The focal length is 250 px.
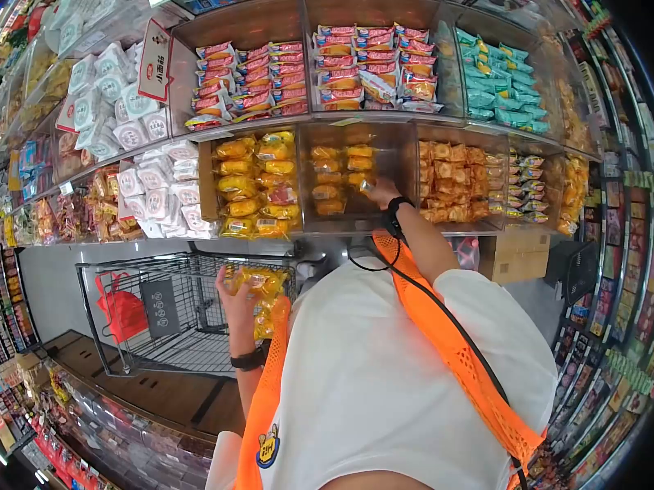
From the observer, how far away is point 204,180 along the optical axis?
0.553 m

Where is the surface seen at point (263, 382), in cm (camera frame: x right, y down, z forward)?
(-9.4, 21.4, 33.8)

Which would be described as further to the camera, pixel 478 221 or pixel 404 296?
pixel 478 221

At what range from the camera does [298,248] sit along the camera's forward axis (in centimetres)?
133.7

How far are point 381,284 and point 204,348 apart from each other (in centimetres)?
86.5

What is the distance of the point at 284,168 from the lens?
23.99 inches

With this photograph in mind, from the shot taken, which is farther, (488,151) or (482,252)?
(482,252)

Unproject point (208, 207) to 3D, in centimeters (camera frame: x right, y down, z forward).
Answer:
(-30.0, -9.6, 58.5)

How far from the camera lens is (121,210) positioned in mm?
560

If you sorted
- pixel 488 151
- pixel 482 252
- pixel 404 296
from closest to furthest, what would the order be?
pixel 404 296, pixel 488 151, pixel 482 252

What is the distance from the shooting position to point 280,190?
0.617 metres

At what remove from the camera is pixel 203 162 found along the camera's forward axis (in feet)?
1.797

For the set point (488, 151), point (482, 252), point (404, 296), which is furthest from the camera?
point (482, 252)

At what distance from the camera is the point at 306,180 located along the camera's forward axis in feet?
2.475

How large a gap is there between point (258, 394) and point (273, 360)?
3.27 inches

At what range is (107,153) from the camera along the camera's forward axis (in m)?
0.418

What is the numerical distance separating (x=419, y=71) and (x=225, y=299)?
2.177ft

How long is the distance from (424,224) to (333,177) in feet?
1.226

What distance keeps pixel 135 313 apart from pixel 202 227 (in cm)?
49.0

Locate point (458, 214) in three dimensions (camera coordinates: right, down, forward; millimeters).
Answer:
(406, -92, 694)

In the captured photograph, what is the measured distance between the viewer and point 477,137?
0.658 meters

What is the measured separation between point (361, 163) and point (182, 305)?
95.6 centimetres
